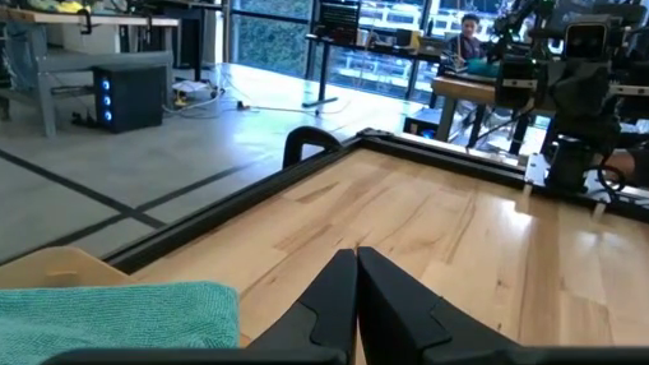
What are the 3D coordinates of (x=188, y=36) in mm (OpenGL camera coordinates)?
(-1221, 1302, -3684)

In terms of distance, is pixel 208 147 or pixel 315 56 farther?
pixel 315 56

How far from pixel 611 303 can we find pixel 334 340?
0.47 m

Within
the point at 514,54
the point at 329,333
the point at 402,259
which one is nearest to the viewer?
the point at 329,333

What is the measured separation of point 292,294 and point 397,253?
0.461 ft

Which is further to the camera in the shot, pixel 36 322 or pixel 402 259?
pixel 402 259

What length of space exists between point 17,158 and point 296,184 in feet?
7.78

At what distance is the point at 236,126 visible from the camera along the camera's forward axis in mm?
3261

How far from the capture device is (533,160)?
2.448 feet

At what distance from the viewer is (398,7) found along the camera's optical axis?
355.2 centimetres

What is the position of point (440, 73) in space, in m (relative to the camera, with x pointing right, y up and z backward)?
(0.503, 0.473, -1.819)

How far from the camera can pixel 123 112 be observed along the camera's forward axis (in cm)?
275.6

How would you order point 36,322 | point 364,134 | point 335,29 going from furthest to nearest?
point 335,29
point 364,134
point 36,322

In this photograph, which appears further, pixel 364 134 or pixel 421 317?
pixel 364 134

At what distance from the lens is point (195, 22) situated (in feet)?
12.02

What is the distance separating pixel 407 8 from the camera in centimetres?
352.6

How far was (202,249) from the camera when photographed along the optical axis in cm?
40.3

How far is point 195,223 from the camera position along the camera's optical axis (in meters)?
0.43

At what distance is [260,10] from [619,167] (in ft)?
13.35

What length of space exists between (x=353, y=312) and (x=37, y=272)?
0.28m

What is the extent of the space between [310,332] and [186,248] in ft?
1.21

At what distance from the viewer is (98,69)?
8.550ft

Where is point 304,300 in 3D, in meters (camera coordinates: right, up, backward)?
(-0.004, -0.021, -0.074)
